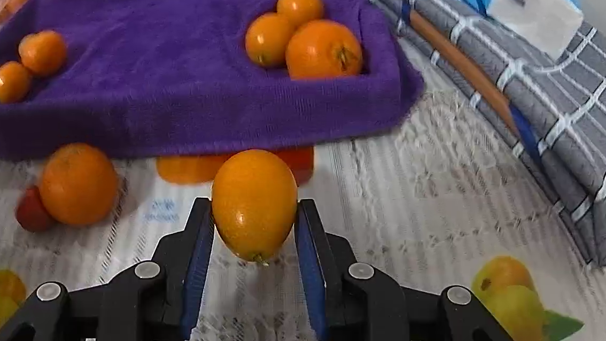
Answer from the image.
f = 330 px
To start with the rightmost of the two items in the image, which should the arm pick up, the loose orange @ (77, 185) or the oval orange fruit @ (255, 203)?
Answer: the oval orange fruit
Turning the picture a quarter turn counterclockwise, is the oval orange fruit @ (255, 203) then below or above the loose orange @ (77, 185)?
Answer: above
